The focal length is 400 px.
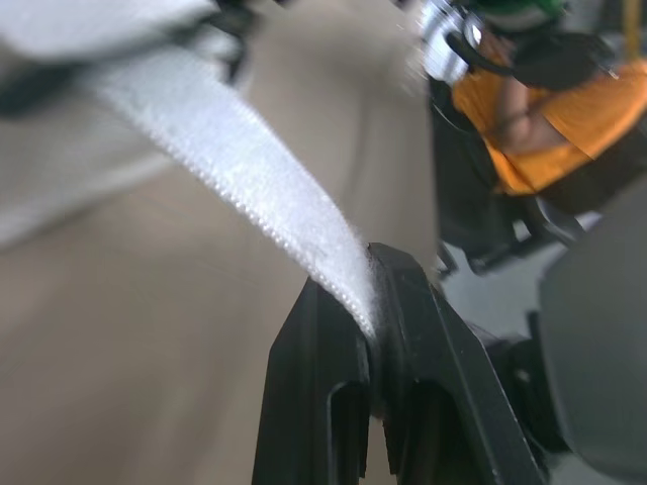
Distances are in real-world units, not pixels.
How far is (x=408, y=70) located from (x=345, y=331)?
270 mm

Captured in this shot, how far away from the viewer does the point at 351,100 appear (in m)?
0.216

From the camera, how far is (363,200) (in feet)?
0.588

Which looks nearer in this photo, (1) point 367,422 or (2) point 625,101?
(1) point 367,422

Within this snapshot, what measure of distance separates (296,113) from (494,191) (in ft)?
3.043

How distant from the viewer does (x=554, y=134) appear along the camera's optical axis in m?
0.874

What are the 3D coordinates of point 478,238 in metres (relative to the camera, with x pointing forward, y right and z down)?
(0.929, 0.358, -0.005)

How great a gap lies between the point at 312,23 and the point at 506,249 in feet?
2.805

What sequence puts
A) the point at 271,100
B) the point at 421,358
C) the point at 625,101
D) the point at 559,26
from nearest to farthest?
the point at 421,358 → the point at 271,100 → the point at 559,26 → the point at 625,101

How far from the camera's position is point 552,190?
937 millimetres

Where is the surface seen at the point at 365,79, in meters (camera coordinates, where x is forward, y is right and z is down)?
(0.239, 0.024, -0.097)

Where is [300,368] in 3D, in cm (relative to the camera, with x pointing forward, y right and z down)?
(5.9, -0.4, 1.9)

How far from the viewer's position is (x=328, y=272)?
0.065 metres

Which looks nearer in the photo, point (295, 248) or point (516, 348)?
point (295, 248)

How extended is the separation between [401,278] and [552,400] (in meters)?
0.208

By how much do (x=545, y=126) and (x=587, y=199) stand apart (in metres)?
0.205

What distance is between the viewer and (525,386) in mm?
242

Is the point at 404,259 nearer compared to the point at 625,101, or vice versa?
the point at 404,259

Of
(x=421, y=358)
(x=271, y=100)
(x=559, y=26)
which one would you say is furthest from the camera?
(x=559, y=26)

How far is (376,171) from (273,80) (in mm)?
64

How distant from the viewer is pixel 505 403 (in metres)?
0.057

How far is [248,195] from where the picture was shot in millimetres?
61

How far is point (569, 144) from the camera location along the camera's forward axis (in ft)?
2.879
